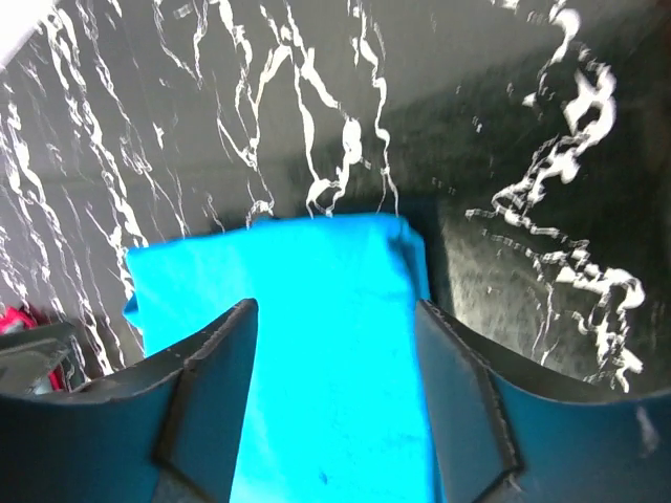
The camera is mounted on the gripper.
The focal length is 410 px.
The blue cloth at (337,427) is located 4 inches from the end effector's fingertips.
